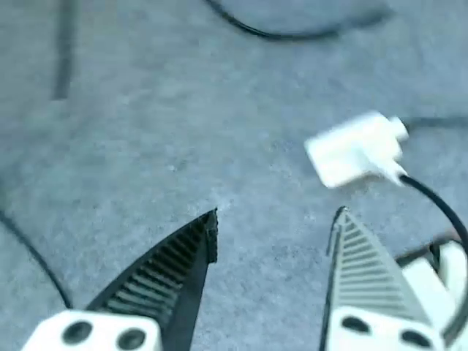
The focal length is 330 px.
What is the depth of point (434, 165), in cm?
21.9
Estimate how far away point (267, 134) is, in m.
0.230
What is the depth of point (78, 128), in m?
0.250
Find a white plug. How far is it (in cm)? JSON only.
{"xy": [376, 149], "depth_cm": 22.2}
